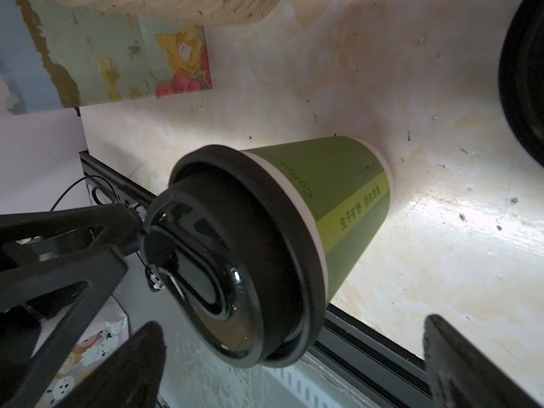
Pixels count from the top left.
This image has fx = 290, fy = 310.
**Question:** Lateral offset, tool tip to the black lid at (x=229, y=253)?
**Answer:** 2.3 cm left.

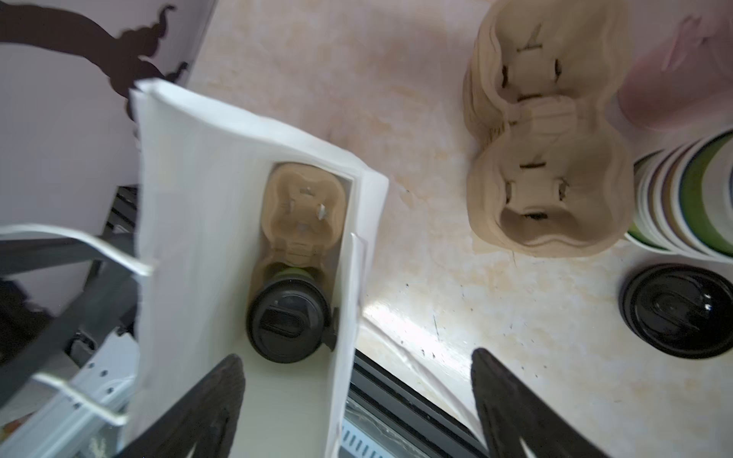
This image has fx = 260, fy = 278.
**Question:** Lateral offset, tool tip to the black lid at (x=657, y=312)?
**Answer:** 33.0 cm right.

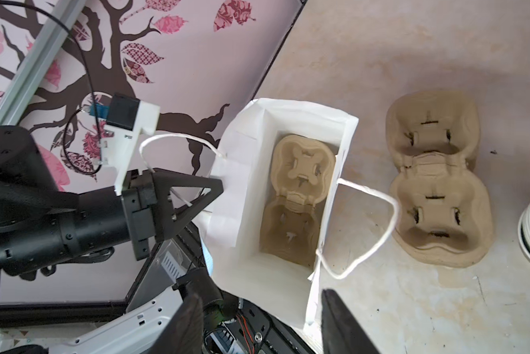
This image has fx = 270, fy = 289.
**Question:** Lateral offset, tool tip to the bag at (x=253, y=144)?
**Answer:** 1.2 cm left.

